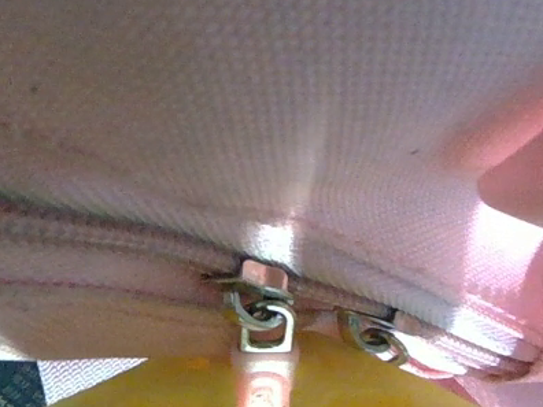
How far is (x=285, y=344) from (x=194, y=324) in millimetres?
15

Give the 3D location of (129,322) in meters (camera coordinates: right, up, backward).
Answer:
(-0.022, -0.018, -0.085)

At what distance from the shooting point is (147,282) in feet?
0.271

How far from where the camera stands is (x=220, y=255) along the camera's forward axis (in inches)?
3.32

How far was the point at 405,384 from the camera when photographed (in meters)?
0.076

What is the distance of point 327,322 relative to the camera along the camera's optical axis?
0.099 m

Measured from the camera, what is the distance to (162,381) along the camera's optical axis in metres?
0.075

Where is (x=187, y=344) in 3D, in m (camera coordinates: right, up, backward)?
(-0.014, -0.023, -0.088)

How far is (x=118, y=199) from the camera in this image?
0.244ft

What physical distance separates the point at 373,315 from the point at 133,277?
44 millimetres

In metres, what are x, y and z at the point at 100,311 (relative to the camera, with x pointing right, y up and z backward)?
(-0.026, -0.016, -0.082)

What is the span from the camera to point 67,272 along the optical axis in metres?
0.076

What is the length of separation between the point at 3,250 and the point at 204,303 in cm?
3.2

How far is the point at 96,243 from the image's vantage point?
75mm

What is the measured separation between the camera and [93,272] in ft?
0.256

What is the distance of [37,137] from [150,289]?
0.029m

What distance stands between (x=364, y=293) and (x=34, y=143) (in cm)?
6.1
